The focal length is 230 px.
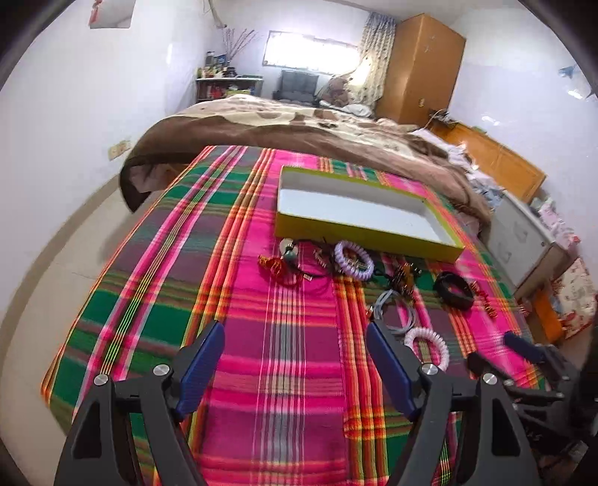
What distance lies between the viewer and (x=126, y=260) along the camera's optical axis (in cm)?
19.5

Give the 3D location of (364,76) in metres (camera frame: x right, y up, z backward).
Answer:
(0.846, 2.326, -2.087)

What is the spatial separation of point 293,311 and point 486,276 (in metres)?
0.348

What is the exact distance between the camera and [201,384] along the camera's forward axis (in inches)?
3.03

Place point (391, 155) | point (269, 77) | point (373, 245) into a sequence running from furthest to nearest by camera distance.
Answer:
point (269, 77) > point (391, 155) > point (373, 245)

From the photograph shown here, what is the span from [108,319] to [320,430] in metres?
0.194

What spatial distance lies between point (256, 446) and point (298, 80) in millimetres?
3083

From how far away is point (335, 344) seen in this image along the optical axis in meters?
0.182

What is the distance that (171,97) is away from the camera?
151.7cm

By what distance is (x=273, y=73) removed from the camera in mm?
2163

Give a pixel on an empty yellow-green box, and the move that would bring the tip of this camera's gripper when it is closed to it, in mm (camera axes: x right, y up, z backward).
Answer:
(359, 236), offset (74, 65, -131)

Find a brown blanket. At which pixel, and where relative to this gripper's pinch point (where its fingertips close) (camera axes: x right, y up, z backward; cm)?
[299, 131], offset (1.2, 57.7, -71.7)

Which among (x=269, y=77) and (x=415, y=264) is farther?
(x=269, y=77)

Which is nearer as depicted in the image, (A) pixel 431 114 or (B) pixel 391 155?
(B) pixel 391 155

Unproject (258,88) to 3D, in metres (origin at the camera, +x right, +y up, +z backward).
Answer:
(-0.459, 2.083, -2.153)

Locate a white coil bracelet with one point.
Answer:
(428,346)

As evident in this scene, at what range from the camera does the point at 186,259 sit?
0.711ft

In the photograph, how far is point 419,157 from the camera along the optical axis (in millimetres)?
1123

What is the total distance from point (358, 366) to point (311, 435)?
6.9cm

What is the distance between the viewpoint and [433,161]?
1135 millimetres

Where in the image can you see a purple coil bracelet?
(353, 260)

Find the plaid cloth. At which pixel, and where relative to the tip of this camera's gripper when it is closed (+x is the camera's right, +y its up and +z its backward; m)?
(168, 299), offset (-0.113, 0.001, -0.048)

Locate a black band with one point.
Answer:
(454, 290)
